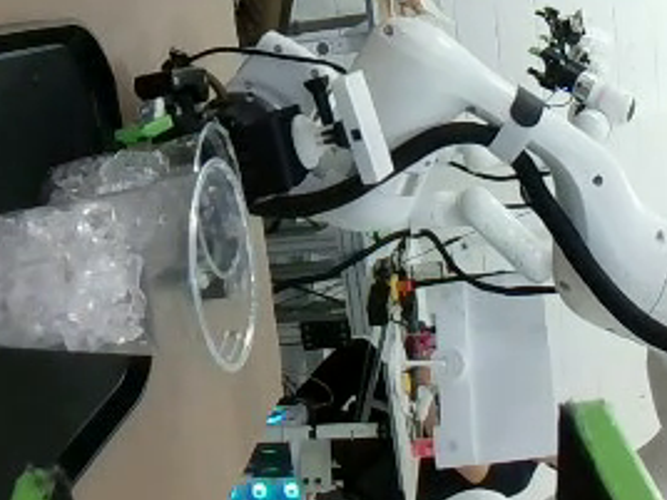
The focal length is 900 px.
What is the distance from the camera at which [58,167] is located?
1.769 feet

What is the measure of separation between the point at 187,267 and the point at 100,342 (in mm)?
58

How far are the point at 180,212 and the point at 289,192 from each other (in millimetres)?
287

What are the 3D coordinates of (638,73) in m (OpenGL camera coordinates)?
(1.347, 0.769, -3.746)

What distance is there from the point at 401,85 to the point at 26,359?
40.5 cm

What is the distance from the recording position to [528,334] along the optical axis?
2.771 metres

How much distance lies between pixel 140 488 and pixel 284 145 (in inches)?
11.22

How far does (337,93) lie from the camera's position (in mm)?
634

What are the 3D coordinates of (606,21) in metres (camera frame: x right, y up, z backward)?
(1.204, 0.998, -3.733)

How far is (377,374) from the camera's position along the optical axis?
2.811 meters

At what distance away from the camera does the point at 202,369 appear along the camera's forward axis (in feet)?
2.688

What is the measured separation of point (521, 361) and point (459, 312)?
0.279 m

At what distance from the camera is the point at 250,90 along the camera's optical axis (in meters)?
0.642

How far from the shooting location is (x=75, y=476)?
0.521m

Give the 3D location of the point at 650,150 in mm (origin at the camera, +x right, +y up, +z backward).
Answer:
(1412, 434, -3801)

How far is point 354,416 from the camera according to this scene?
293.9 centimetres

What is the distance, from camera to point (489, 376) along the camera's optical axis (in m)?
2.725

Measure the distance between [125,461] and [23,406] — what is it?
0.165 meters
